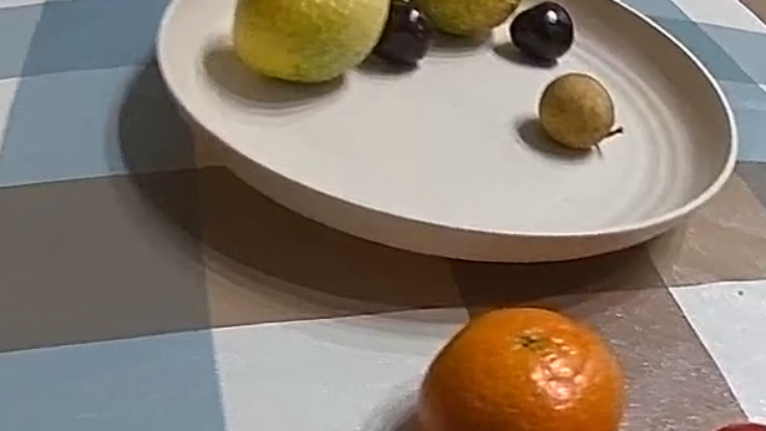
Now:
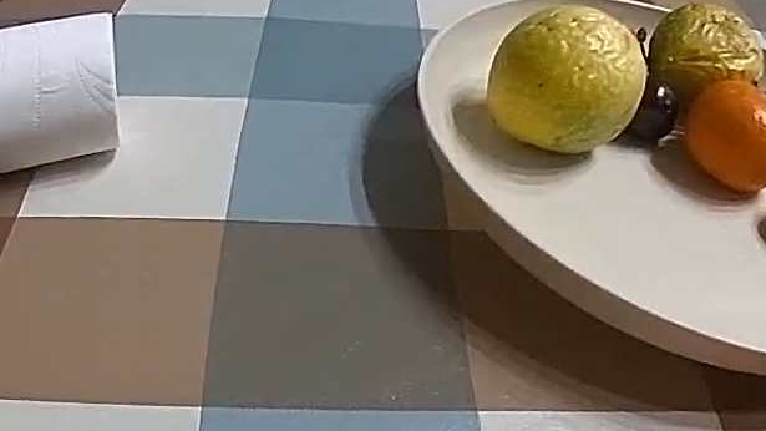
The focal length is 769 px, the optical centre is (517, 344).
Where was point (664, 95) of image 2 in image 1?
[417, 17]
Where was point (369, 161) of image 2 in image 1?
[125, 116]
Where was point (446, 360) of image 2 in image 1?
[186, 288]
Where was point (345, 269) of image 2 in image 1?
[95, 217]
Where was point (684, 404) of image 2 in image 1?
[431, 301]
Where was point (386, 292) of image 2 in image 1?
[132, 232]
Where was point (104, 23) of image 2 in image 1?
out of view
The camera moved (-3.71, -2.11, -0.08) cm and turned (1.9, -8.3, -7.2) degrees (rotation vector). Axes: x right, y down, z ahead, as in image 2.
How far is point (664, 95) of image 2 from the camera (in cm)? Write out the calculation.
Same point in image 1: (417, 17)
Lens distortion: too large to triangulate
Estimated depth ≈ 26.1 cm
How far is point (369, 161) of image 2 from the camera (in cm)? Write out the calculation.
Same point in image 1: (125, 116)
Lens distortion: too large to triangulate
Estimated depth ≈ 23.9 cm
